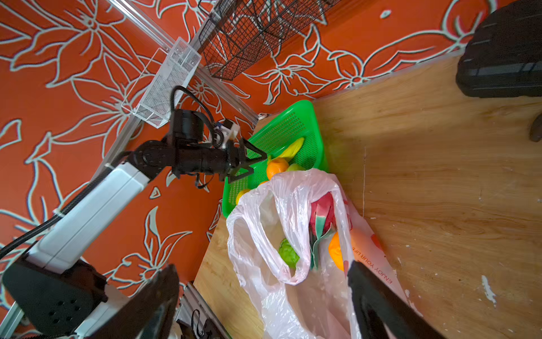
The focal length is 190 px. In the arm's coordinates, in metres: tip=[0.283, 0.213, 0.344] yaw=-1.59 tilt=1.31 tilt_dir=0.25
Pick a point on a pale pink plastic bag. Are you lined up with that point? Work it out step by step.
Pale pink plastic bag: pixel (264, 229)
Spot straight below the gripper: (430, 317)
Gap right in the image ≈ -0.120 m
Gap up in the image ≈ 0.097 m
Image right, in the arm's axes = (cos(yaw), sin(yaw)) = (cos(-1.59), sin(-1.59)) = (-0.019, -1.000)
Image up, in the arm's axes = (-sin(yaw), cos(yaw)) = (1.000, -0.019)
Move = gap right × image right + gap up × image up = -0.120 × (-0.019, -1.000) + 0.097 × (1.000, -0.019) = (0.099, 0.118) m
New position = tip + move = (0.283, 0.213) + (0.099, 0.118) = (0.382, 0.331) m
Length of the move = √(0.099² + 0.118²) = 0.154 m
Lined up (within 0.02 m)? 0.154 ≥ 0.02, so no
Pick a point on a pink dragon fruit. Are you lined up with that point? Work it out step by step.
Pink dragon fruit: pixel (321, 211)
Spot straight below the gripper: (430, 317)
Gap right in the image ≈ -0.088 m
Gap up in the image ≈ 0.160 m
Image right, in the arm's axes = (cos(yaw), sin(yaw)) = (cos(-1.59), sin(-1.59)) = (-0.019, -1.000)
Image up, in the arm's axes = (-sin(yaw), cos(yaw)) = (1.000, -0.019)
Move = gap right × image right + gap up × image up = -0.088 × (-0.019, -1.000) + 0.160 × (1.000, -0.019) = (0.162, 0.085) m
New position = tip + move = (0.283, 0.213) + (0.162, 0.085) = (0.445, 0.298) m
Length of the move = √(0.162² + 0.085²) = 0.183 m
Lined up (within 0.02 m)? 0.183 ≥ 0.02, so no
